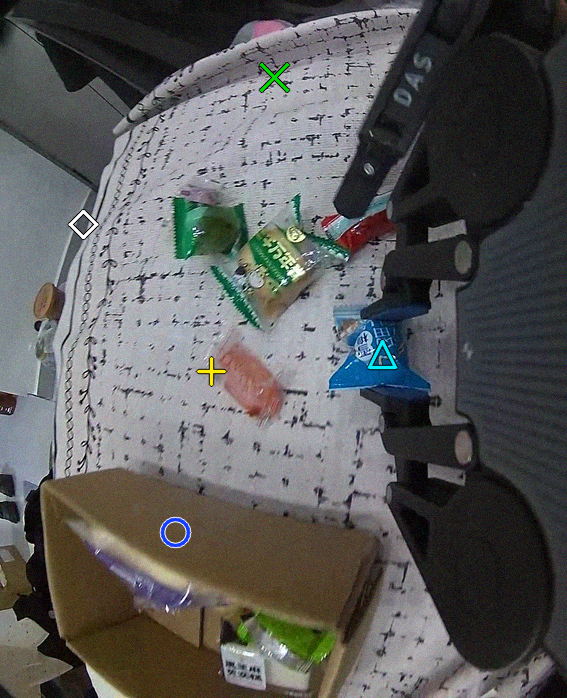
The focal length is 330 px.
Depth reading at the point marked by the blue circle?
around 0.13 m
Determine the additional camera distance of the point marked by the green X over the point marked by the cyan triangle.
around 0.11 m
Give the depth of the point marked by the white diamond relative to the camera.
around 1.11 m
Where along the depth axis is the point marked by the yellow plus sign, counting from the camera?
around 0.20 m
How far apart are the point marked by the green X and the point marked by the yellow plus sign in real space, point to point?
around 0.30 m
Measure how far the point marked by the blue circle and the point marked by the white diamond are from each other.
around 1.43 m
